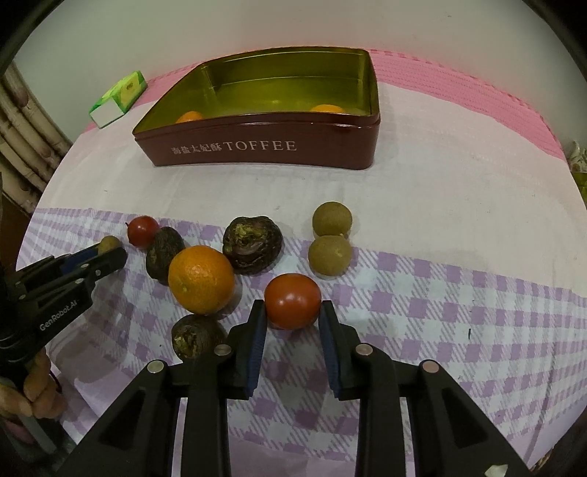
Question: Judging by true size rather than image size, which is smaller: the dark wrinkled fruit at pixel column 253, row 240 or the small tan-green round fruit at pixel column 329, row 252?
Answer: the small tan-green round fruit

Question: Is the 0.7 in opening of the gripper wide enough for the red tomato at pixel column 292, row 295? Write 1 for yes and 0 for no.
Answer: 0

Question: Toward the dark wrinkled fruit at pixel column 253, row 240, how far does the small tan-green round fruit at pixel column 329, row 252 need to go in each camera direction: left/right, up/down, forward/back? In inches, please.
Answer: 1.7 in to the left, then 0.3 in up, then 0.3 in forward

